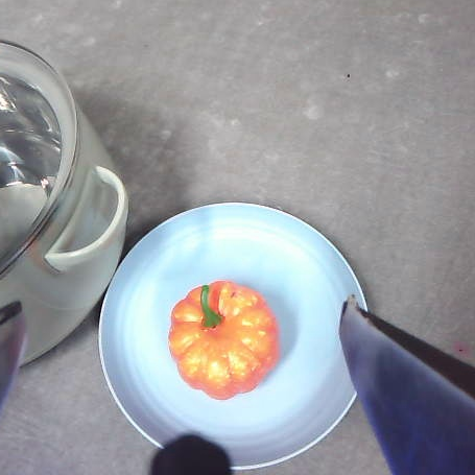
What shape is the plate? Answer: Round
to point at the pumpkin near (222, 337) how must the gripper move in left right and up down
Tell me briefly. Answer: 27mm to the right and 113mm down, roughly.
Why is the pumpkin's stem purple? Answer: It isn't; the stem is green
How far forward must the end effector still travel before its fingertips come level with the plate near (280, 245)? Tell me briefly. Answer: Approximately 241mm.
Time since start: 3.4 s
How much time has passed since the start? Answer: 3.4 s
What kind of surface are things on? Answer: A plain grey surface
